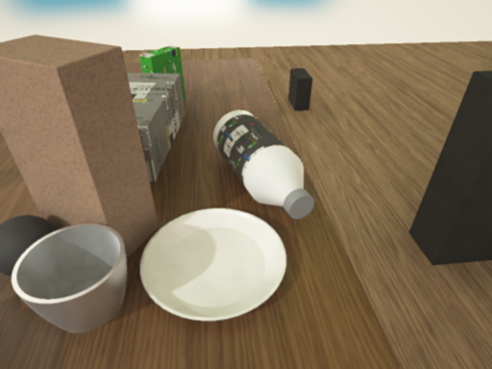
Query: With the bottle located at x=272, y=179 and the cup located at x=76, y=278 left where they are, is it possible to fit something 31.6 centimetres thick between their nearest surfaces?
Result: No.
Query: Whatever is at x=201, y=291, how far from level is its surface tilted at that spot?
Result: Approx. 0 degrees.
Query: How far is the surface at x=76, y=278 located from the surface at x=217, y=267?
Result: Approx. 12.9 centimetres.
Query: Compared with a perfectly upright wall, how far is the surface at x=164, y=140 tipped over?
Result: Approx. 0 degrees.
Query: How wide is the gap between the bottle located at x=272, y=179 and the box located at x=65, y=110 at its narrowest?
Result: Approx. 10.4 centimetres.
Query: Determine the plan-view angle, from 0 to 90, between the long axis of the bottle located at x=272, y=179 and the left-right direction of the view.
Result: Approx. 66 degrees.
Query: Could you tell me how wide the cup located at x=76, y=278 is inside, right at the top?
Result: Approx. 7.4 centimetres.
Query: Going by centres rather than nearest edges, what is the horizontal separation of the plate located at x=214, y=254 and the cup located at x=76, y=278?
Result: Approx. 11.4 centimetres.
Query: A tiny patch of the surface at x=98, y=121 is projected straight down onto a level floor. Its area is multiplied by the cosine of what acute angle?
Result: Approx. 90 degrees.
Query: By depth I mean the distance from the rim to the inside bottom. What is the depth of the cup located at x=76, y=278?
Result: Approx. 5.3 centimetres.
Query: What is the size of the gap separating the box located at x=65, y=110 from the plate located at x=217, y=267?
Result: Approx. 1.4 centimetres.
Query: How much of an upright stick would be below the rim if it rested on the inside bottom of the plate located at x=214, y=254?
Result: Approx. 1.1 centimetres.
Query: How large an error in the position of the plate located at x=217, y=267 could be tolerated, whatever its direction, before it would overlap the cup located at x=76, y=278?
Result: Approx. 1.3 centimetres.
